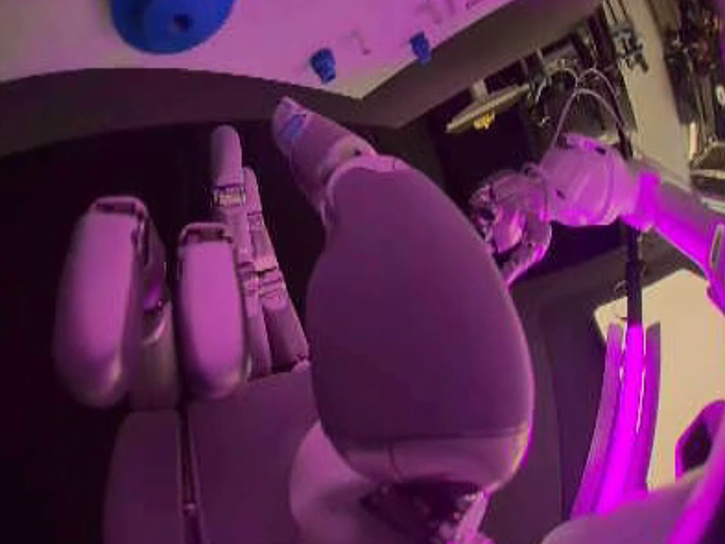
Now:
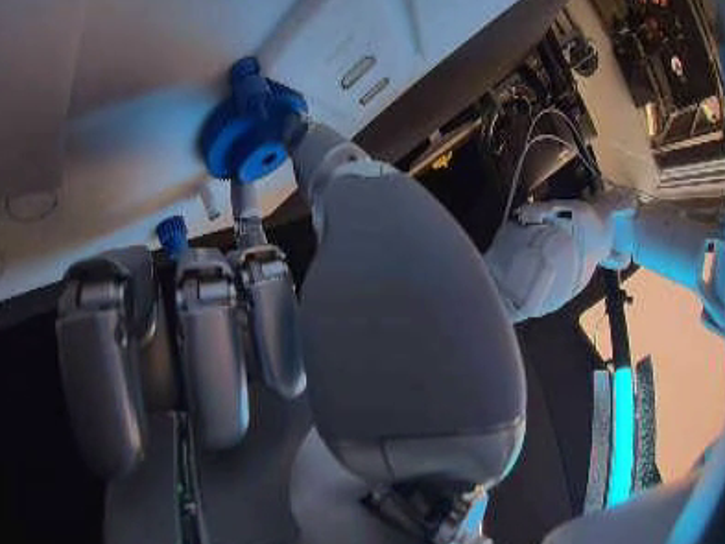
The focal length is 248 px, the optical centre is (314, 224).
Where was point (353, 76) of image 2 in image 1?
out of view
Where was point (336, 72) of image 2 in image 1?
out of view
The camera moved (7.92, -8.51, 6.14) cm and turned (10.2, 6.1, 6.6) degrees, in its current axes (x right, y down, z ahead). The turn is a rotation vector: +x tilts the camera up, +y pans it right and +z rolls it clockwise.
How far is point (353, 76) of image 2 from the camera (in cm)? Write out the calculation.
Match in image 1: out of view, so can't triangulate
Depth ~ 13.3 cm
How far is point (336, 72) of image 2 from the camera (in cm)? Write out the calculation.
Match in image 1: out of view, so can't triangulate
Depth ~ 12.1 cm
